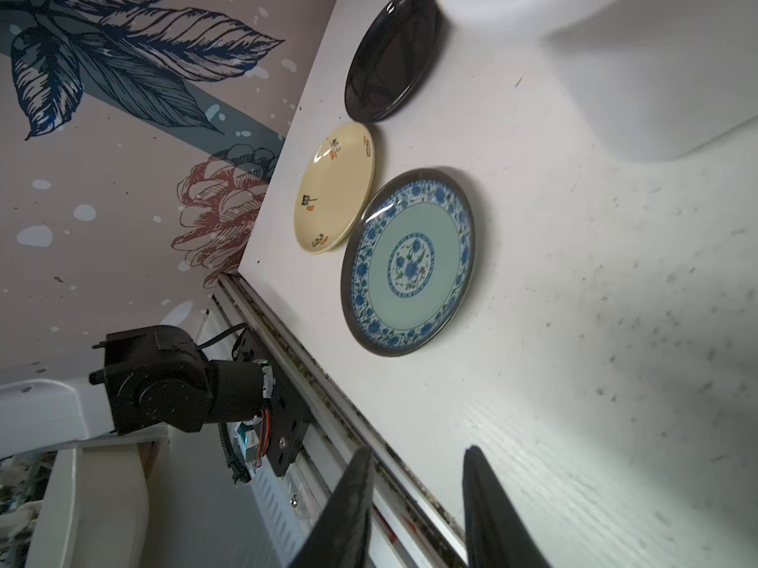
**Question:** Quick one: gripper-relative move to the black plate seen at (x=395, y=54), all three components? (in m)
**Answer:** Left 0.02 m, up 0.14 m, forward 0.38 m.

